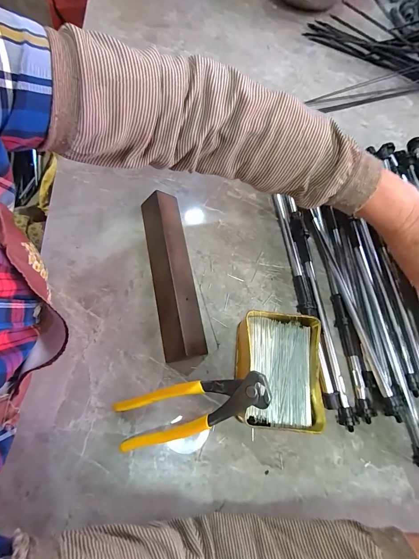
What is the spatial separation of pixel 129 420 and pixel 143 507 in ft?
0.266

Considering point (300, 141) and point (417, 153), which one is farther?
point (417, 153)

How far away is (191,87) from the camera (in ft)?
0.777

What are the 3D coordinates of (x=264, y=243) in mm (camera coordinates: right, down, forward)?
(73, -47, 385)

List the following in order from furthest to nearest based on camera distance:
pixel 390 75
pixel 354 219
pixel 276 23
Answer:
pixel 276 23 → pixel 390 75 → pixel 354 219

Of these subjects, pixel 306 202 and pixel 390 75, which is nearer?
pixel 306 202

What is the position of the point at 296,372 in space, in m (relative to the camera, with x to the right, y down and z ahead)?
(0.090, 0.098, 0.298)

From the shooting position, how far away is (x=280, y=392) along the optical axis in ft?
0.949

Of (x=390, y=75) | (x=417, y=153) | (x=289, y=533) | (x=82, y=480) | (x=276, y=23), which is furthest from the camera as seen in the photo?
(x=276, y=23)

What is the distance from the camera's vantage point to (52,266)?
367mm

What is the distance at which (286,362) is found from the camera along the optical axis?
0.988 feet

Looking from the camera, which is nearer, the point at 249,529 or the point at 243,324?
the point at 249,529

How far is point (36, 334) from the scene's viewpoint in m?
0.293

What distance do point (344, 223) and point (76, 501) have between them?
0.432 meters

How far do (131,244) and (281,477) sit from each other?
12.54 inches

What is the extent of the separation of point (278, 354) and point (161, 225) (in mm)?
211

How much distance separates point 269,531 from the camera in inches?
9.31

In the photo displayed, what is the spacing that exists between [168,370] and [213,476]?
4.55 inches

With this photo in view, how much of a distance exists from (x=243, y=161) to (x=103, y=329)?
0.801 feet

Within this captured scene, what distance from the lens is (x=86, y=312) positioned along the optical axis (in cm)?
34.7

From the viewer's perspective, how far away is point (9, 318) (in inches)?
9.45

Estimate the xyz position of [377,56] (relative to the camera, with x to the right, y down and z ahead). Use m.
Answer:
(0.290, -0.386, 0.514)

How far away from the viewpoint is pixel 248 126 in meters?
0.253
